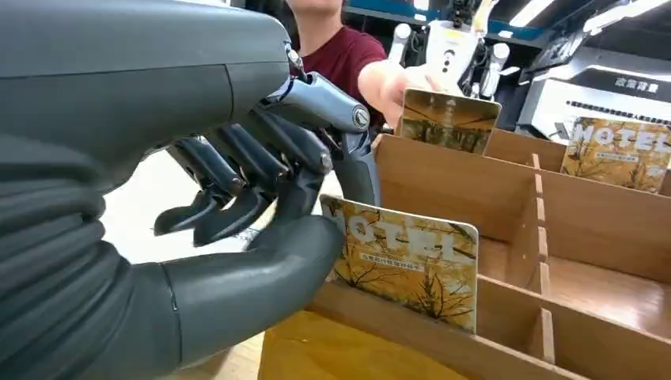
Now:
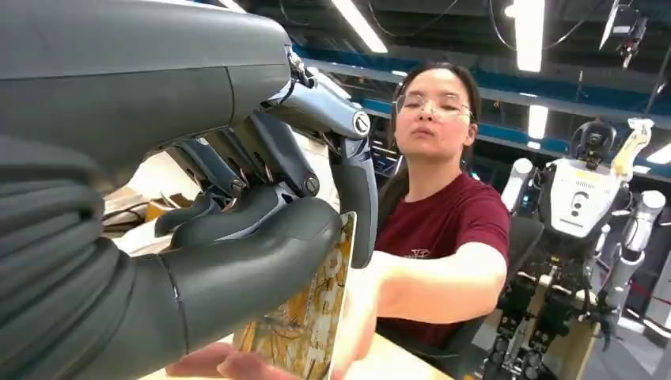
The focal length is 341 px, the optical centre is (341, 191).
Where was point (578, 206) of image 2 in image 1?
[447, 63]
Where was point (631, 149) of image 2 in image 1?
[487, 5]
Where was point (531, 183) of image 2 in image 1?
[410, 46]
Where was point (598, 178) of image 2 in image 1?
[462, 36]
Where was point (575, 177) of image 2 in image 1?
[445, 37]
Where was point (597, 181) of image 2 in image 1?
[461, 39]
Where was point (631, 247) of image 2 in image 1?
[485, 93]
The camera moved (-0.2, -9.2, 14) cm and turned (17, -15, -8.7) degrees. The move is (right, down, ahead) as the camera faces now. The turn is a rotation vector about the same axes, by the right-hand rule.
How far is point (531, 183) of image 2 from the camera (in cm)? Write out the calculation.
In image 1: (410, 46)
Lens distortion: small
Without the rotation = (410, 46) rotated by (-17, 15, 8.7) degrees = (516, 166)
Shift in y = 166 - 183 = -17 px
Pixels from centre = 166 - 191 = -25 px
Depth = (focal length · move down - pixels from centre · move ahead) / shift = (341 · (-9.2) - (-25) · 14) / (-17) = (-3137.2 - (-350)) / (-17) = -2787.2 / (-17) = 164.0 cm
